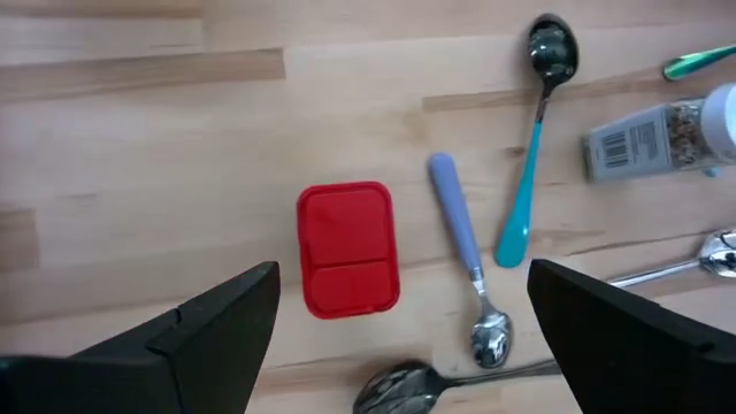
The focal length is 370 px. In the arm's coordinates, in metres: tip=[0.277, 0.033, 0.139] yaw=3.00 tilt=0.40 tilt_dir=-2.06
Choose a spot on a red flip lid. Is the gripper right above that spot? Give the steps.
Red flip lid: pixel (343, 211)
Going straight down, the gripper lands at: (370, 253)
Gap right in the picture ~ -0.014 m
Gap up in the picture ~ 0.021 m
Picture right, in the arm's axes = (cos(yaw), sin(yaw)) = (cos(3.00), sin(3.00)) = (-0.990, 0.141)
Picture up, in the arm's axes = (-sin(yaw), cos(yaw)) = (-0.141, -0.990)
Move = gap right * picture right + gap up * picture up = -0.014 * (-0.990, 0.141) + 0.021 * (-0.141, -0.990) = (0.011, -0.023) m
Target = tip + move = (0.277, 0.033) + (0.011, -0.023) = (0.288, 0.010) m
Length of the move = sqrt(0.011**2 + (-0.023)**2) = 0.025 m
Lined up (within 0.02 m)? 0.025 >= 0.02, so no
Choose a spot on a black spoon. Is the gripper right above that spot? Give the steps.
Black spoon: pixel (403, 391)
Going straight down, the gripper lands at: (370, 253)
Gap right in the picture ~ 0.028 m
Gap up in the picture ~ -0.095 m
Picture right, in the arm's axes = (cos(yaw), sin(yaw)) = (cos(3.00), sin(3.00)) = (-0.990, 0.141)
Picture up, in the arm's axes = (-sin(yaw), cos(yaw)) = (-0.141, -0.990)
Move = gap right * picture right + gap up * picture up = 0.028 * (-0.990, 0.141) + (-0.095) * (-0.141, -0.990) = (-0.014, 0.098) m
Target = tip + move = (0.277, 0.033) + (-0.014, 0.098) = (0.263, 0.131) m
Length of the move = sqrt((-0.014)**2 + 0.098**2) = 0.099 m
Lined up (within 0.02 m)? 0.099 >= 0.02, so no
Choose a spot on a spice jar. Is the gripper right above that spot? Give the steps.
Spice jar: pixel (675, 137)
Going straight down, the gripper lands at: (370, 253)
Gap right in the picture ~ 0.179 m
Gap up in the picture ~ 0.064 m
Picture right, in the arm's axes = (cos(yaw), sin(yaw)) = (cos(3.00), sin(3.00)) = (-0.990, 0.141)
Picture up, in the arm's axes = (-sin(yaw), cos(yaw)) = (-0.141, -0.990)
Move = gap right * picture right + gap up * picture up = 0.179 * (-0.990, 0.141) + 0.064 * (-0.141, -0.990) = (-0.186, -0.038) m
Target = tip + move = (0.277, 0.033) + (-0.186, -0.038) = (0.091, -0.005) m
Length of the move = sqrt((-0.186)**2 + (-0.038)**2) = 0.190 m
Lined up (within 0.02 m)? 0.190 >= 0.02, so no
